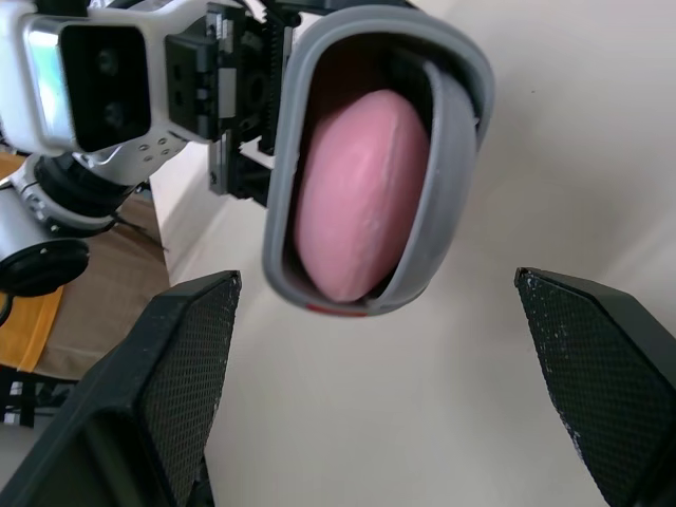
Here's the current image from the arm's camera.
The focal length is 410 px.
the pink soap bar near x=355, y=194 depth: 3.1 inches
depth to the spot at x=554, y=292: 3.4 inches
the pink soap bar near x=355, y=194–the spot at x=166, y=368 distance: 1.7 inches
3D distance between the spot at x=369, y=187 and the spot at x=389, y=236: 0.4 inches
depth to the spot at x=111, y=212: 12.9 inches
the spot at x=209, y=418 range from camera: 3.1 inches
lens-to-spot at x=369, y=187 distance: 3.0 inches
